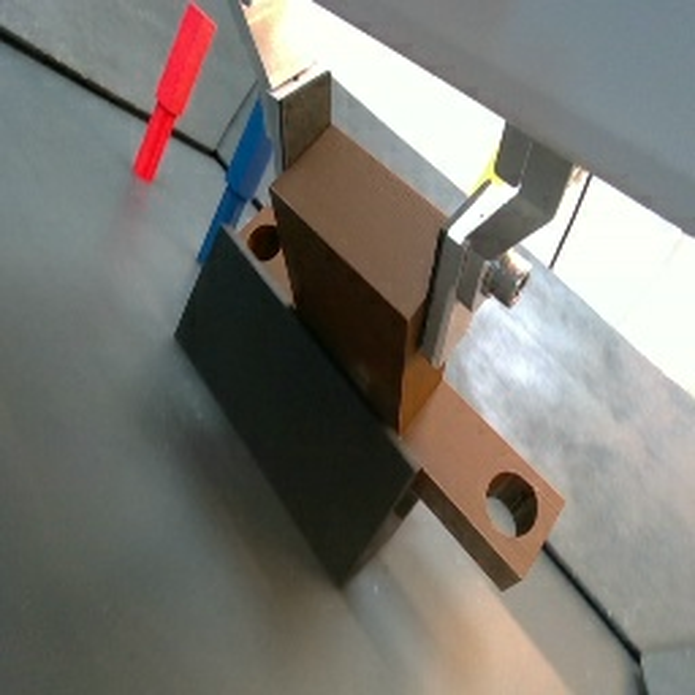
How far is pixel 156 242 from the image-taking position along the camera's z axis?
26.2 centimetres

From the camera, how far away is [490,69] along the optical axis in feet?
0.200

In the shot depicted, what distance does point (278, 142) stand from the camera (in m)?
0.135

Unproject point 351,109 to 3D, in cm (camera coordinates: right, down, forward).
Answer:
(1.6, -23.9, 56.1)

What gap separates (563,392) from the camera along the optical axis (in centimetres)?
39.1

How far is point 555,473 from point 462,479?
0.238 meters

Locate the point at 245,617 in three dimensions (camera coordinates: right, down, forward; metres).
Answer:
(-0.029, 0.061, 0.129)

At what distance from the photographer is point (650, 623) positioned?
1.022 ft

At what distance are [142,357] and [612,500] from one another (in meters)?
0.365

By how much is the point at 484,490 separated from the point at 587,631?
0.194 m

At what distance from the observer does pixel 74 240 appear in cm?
20.6

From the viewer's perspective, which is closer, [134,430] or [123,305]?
[134,430]

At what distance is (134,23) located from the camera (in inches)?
16.28

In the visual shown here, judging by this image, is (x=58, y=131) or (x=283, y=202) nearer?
(x=283, y=202)

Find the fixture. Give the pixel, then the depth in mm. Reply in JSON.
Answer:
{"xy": [299, 435], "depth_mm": 171}

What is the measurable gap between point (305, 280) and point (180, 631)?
0.292ft

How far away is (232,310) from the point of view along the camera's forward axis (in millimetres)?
189

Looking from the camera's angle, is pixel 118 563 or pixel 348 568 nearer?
pixel 118 563
